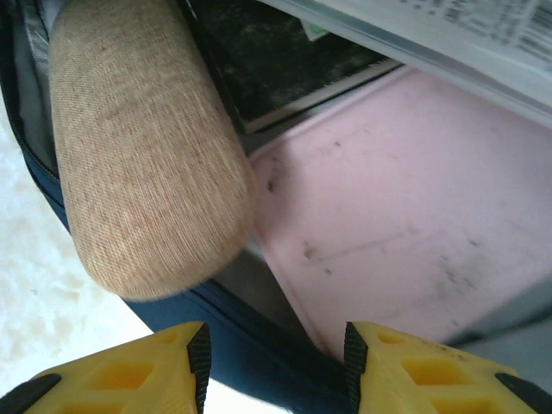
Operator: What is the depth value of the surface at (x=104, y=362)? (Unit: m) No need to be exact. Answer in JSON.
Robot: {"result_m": 0.07}
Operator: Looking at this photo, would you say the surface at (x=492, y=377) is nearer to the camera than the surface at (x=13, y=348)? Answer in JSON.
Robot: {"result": true}
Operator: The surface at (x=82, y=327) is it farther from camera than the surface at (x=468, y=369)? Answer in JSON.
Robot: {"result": true}
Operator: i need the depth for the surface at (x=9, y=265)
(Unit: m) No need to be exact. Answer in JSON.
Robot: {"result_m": 0.20}
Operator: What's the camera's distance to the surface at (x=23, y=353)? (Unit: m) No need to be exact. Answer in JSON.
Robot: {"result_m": 0.19}
